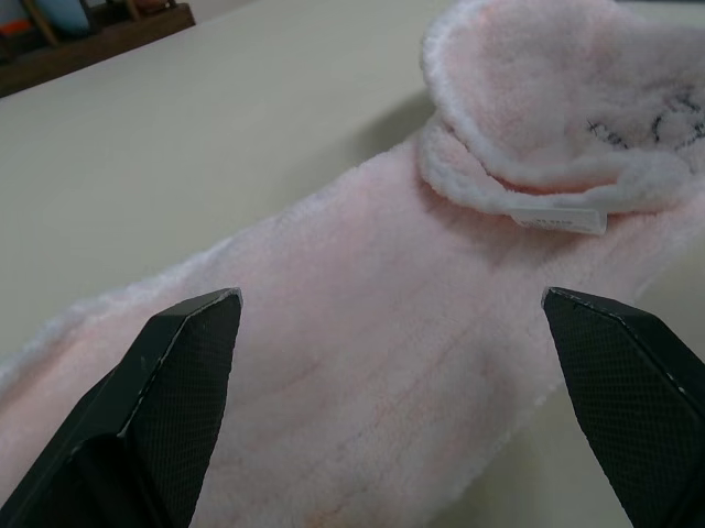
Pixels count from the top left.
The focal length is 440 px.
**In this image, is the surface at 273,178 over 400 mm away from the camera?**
nope

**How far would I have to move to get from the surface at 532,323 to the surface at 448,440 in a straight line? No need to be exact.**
around 46 mm

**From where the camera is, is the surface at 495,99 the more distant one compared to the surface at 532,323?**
yep

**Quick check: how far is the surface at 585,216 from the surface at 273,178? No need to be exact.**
around 136 mm

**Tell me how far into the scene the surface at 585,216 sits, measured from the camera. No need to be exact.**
around 138 mm

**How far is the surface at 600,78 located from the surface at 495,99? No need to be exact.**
around 42 mm

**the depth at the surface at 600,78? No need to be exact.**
around 175 mm

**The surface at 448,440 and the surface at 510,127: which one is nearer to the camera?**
the surface at 448,440

